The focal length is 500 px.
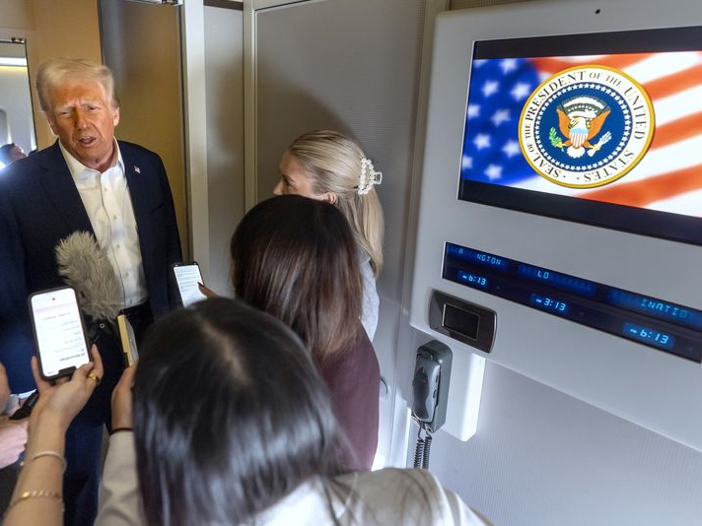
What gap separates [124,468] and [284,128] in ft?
3.98

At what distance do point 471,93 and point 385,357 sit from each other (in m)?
0.81

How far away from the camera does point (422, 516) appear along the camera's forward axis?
625mm

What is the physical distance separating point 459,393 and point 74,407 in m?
0.87

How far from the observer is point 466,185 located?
102 cm

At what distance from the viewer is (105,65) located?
55.0 inches

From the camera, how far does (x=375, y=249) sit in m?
1.37

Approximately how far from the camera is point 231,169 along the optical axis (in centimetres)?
185

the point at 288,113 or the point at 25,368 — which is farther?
the point at 288,113

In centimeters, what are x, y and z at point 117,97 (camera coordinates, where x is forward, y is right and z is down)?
(144, -69, -49)

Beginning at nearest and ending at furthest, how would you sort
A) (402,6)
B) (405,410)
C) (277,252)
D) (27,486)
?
1. (27,486)
2. (277,252)
3. (402,6)
4. (405,410)

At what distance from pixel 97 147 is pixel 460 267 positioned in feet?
3.34

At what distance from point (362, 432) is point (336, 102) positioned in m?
0.93

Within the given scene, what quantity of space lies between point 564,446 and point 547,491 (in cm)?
13

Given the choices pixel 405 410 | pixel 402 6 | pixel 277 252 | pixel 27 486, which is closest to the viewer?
pixel 27 486

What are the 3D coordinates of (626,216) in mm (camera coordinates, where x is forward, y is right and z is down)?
(834, 429, -74)

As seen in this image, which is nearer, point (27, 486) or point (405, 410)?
point (27, 486)

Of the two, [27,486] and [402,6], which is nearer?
[27,486]

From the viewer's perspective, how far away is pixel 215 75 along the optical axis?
171cm

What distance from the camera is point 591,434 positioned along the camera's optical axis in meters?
1.11

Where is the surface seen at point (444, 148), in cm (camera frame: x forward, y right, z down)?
(105, 19, -23)

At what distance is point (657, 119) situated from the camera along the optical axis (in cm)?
79

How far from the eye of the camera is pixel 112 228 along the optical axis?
4.58 feet
